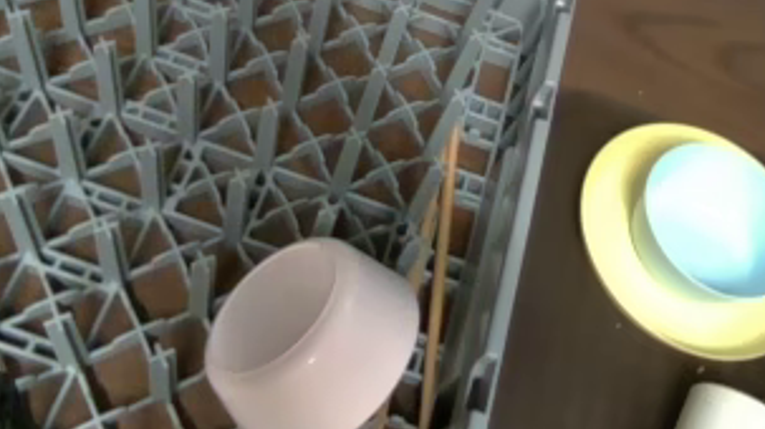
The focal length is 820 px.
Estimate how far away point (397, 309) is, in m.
0.42
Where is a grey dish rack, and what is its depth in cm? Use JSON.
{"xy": [122, 66], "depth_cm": 57.6}
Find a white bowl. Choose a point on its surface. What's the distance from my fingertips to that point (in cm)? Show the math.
Where the fingertips would meet: pixel (394, 422), depth ≈ 9.5 cm
White bowl: pixel (311, 341), depth ≈ 39.5 cm
Ahead = object depth − fingertip depth = 39.5 − 9.5 = 30.0 cm
Right of the fingertips ≈ -4.3 cm
Down from the fingertips ≈ 6.7 cm
Distance = √(ahead² + right² + down²) = √(30.0² + (-4.3)² + 6.7²) = 31.0 cm
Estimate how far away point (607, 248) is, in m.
0.59
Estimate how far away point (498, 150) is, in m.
0.59
